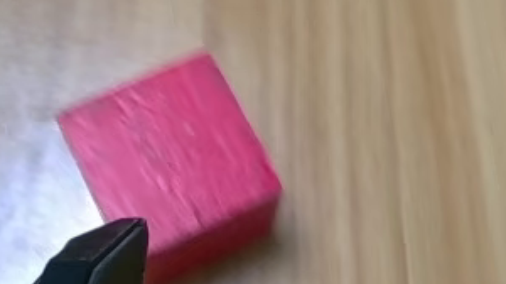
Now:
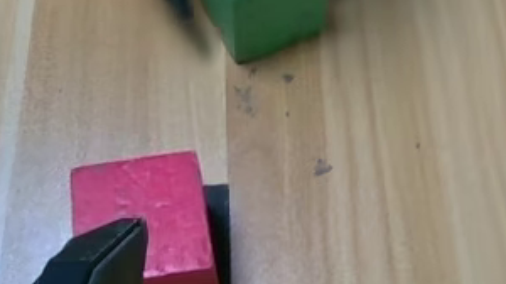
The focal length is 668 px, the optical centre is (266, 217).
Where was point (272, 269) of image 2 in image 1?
out of view
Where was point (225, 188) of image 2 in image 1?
out of view
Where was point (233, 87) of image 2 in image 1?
out of view
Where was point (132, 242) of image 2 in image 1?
on the gripper
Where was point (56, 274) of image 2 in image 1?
on the gripper
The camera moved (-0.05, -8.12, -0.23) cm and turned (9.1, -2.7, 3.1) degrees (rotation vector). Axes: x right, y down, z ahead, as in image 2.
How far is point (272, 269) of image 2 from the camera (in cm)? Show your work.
In image 1: out of view, so can't triangulate
Depth: about 22.9 cm
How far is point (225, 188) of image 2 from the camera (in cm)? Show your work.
In image 1: out of view, so can't triangulate
Depth: about 24.2 cm
